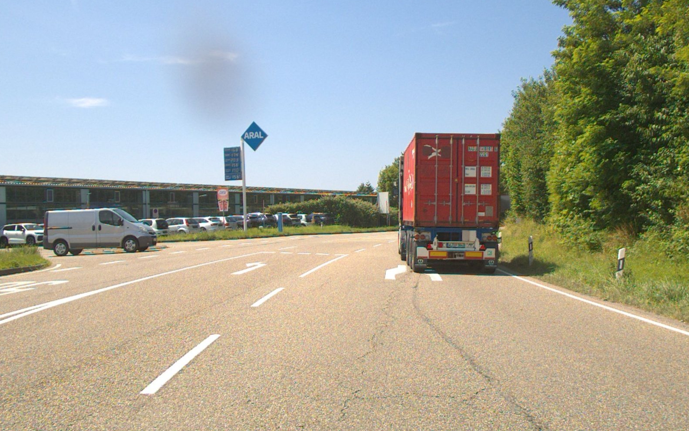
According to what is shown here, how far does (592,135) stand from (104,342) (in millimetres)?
17898

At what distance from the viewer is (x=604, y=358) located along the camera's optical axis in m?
7.89

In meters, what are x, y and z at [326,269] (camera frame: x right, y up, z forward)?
(-0.55, -1.54, 21.19)

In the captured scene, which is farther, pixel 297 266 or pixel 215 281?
pixel 297 266

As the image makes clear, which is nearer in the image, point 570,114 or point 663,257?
point 663,257

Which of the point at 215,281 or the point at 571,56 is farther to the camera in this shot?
the point at 571,56

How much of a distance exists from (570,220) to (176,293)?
60.4 feet

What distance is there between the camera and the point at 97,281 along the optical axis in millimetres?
16200

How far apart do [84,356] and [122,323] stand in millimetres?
2330

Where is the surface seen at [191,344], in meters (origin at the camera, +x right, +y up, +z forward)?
(-1.85, -1.48, 8.45)

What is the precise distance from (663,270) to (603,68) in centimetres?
768

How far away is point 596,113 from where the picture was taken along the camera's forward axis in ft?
76.1

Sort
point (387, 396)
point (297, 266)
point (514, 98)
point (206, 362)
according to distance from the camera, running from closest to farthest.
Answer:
1. point (387, 396)
2. point (206, 362)
3. point (297, 266)
4. point (514, 98)

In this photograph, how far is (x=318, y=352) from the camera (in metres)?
8.10

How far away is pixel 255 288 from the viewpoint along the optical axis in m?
15.3

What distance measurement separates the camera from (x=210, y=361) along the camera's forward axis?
7.47m

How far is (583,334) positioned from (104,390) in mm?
6455

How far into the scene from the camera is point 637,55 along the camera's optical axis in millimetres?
20530

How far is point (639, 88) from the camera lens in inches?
778

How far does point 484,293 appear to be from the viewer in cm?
1495

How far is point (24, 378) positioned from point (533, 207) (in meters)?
37.0

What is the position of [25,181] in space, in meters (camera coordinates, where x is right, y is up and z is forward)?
(-25.87, 2.63, 56.67)

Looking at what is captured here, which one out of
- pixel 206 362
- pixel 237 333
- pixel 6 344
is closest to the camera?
pixel 206 362
